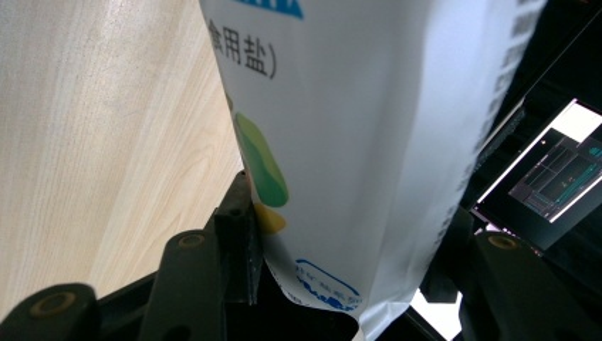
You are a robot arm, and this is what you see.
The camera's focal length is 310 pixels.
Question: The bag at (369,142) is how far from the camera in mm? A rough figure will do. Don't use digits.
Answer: Fifty-three millimetres.

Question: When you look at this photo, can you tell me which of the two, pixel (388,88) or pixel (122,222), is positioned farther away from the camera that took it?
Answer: Pixel (122,222).

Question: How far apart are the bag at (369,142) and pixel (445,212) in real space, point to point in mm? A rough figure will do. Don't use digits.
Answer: Twenty-five millimetres.

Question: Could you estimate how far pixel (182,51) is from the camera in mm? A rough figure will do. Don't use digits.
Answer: One hundred ninety-seven millimetres.

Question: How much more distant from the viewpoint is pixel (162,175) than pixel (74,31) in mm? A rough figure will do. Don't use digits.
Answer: One hundred four millimetres.

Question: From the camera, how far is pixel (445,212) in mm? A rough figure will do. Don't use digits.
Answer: Sixty-four millimetres.

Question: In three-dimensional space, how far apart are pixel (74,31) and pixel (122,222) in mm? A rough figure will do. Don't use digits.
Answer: One hundred fifty-nine millimetres.

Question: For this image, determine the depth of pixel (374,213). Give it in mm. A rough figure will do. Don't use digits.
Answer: Sixty-two millimetres.

